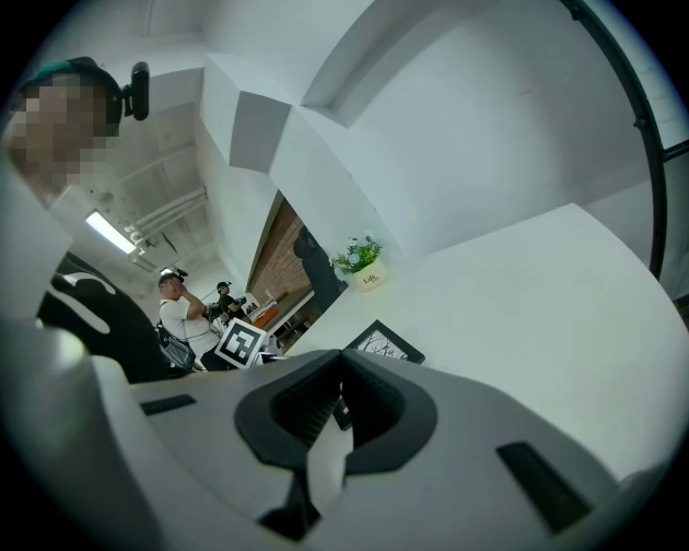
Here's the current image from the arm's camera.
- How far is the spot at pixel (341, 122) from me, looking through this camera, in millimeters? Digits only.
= 544
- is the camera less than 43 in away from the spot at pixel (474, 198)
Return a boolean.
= true
